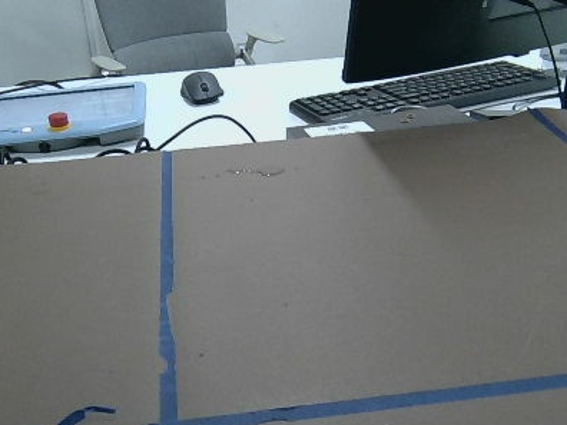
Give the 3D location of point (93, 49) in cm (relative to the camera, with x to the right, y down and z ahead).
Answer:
(-71.8, -61.8, 248.6)

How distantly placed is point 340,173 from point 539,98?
61.2 cm

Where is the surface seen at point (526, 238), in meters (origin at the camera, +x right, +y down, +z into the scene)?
(0.184, 0.020, 0.518)

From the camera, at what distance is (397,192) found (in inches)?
23.41

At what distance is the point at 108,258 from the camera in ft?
1.656

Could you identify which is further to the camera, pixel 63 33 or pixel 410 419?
pixel 63 33

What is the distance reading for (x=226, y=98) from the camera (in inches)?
46.28

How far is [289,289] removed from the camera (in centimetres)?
46.2

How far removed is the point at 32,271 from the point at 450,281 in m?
0.307

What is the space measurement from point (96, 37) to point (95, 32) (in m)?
0.021

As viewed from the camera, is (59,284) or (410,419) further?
(59,284)

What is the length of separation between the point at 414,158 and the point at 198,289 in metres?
0.293

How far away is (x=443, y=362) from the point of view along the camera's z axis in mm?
392

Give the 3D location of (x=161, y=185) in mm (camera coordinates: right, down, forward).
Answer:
(-116, -26, 623)

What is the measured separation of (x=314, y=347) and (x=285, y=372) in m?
0.029

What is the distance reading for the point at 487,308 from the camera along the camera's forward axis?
439 millimetres

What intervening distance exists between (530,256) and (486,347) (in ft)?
0.387

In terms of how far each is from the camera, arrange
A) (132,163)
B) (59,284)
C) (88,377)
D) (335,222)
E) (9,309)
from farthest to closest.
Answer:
(132,163) → (335,222) → (59,284) → (9,309) → (88,377)

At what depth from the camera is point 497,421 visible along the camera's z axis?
350 millimetres

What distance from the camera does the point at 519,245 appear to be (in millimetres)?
509

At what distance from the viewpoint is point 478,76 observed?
1168 mm

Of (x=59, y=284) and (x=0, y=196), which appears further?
(x=0, y=196)

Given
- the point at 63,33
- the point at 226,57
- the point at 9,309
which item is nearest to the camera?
the point at 9,309
